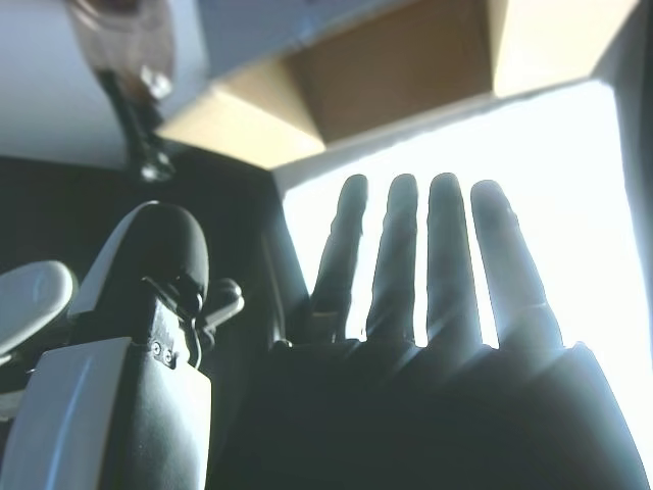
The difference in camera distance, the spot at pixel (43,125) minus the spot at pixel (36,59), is 10 cm.
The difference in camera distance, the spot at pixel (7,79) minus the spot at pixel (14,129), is -8 cm.
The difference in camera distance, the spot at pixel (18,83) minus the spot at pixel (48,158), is -15 cm.
